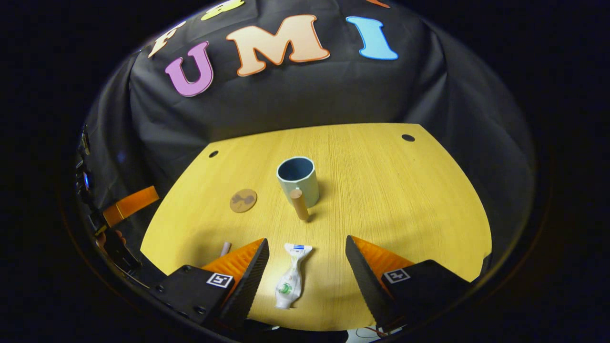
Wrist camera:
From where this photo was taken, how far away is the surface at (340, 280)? 7.9 inches
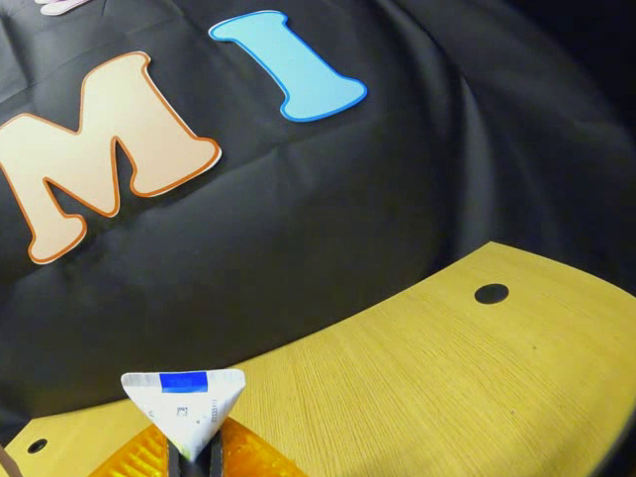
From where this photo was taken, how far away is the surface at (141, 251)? 16.2 inches
